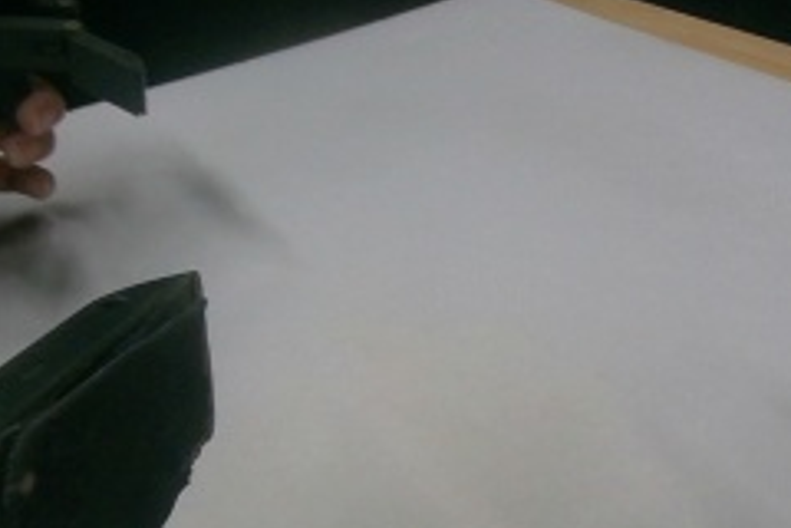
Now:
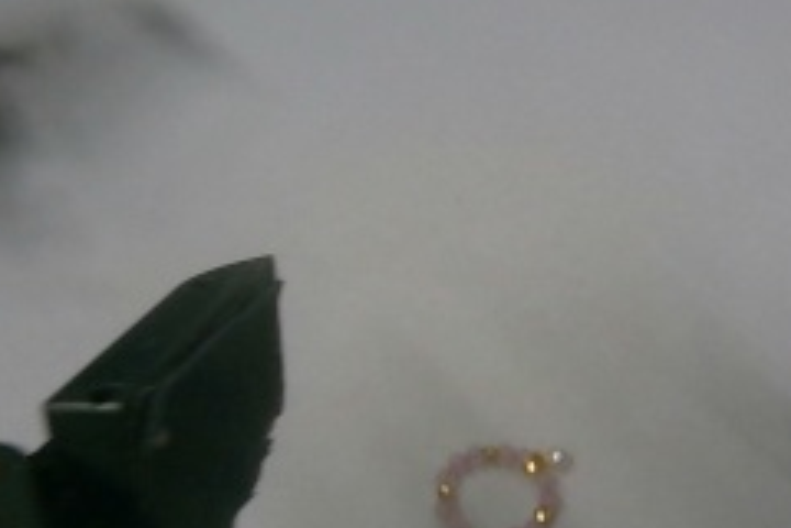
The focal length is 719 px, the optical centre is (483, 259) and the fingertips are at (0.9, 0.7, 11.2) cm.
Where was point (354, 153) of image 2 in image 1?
[366, 315]
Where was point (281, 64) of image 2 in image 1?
[308, 232]
